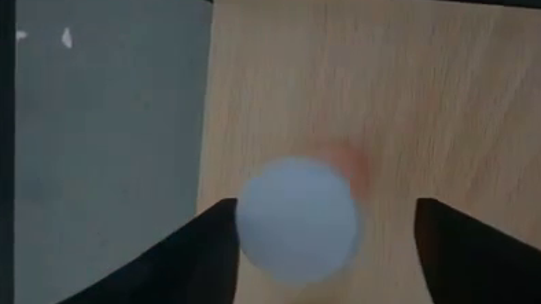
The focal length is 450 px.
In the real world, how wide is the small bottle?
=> 1.0 in
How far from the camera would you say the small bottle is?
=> 3.5 in
